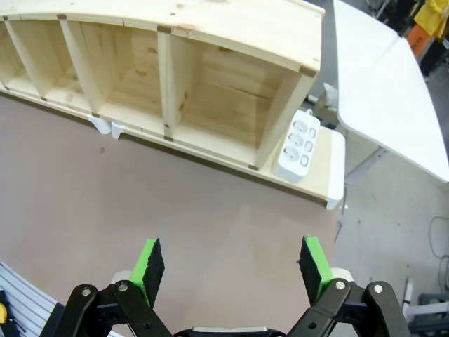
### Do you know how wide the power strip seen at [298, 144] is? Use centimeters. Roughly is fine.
7 cm

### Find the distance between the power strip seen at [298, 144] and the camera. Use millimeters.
540 mm

